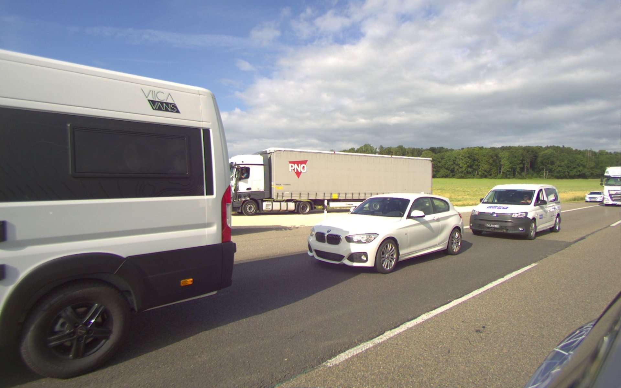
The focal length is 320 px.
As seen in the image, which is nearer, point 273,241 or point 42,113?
point 42,113

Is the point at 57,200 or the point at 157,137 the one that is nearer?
the point at 57,200

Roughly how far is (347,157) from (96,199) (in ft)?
66.8

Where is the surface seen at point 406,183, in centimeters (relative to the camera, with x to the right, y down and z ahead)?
(769, -49, 2465)

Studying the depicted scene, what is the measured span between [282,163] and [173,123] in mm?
17206

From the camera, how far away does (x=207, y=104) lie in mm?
3332

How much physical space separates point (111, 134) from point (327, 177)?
62.9ft

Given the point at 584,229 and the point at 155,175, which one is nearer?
the point at 155,175

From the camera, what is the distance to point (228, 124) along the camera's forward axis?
338 cm

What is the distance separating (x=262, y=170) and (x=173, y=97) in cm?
1668

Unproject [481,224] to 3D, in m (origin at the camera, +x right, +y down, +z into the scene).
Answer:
(5.76, 1.08, 10.57)

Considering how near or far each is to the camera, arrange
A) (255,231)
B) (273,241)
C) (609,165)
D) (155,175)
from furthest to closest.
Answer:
(609,165)
(255,231)
(273,241)
(155,175)

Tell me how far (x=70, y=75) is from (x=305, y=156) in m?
18.4

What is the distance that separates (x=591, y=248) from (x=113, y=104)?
10.8m

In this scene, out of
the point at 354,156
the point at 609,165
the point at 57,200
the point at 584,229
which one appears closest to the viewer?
the point at 57,200

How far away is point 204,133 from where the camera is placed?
10.6 feet

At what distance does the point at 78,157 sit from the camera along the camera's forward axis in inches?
162

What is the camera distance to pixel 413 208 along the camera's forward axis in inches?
275

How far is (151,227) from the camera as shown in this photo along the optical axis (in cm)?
289

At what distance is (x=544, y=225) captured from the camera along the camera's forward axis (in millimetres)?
10598

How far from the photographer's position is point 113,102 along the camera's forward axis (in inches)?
109

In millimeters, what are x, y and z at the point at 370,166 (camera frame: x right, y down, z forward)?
(4621, -1629, 23148)

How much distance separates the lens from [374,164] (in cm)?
2333
